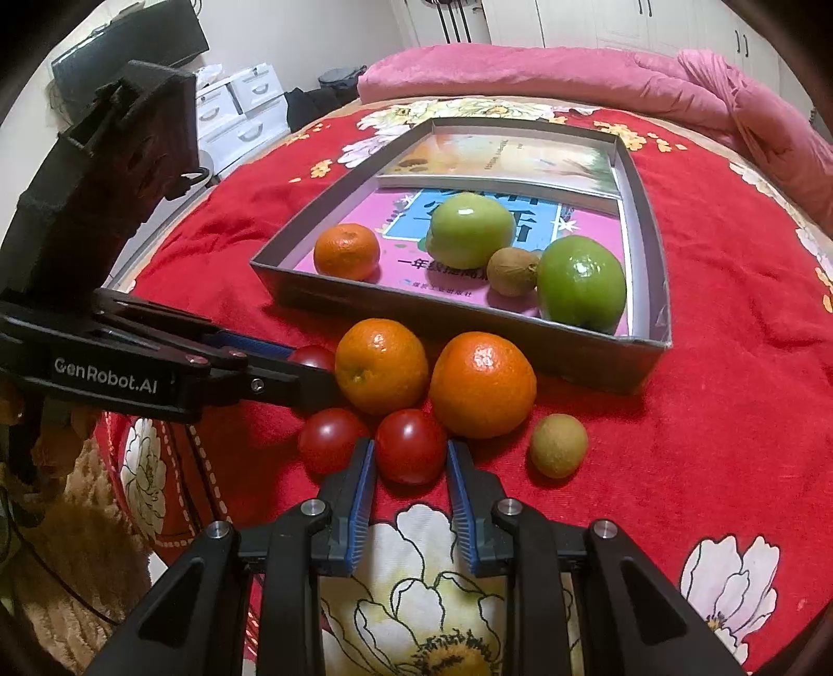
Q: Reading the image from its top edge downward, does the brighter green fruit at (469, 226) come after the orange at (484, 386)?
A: No
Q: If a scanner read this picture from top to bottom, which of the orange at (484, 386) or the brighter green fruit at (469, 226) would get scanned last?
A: The orange
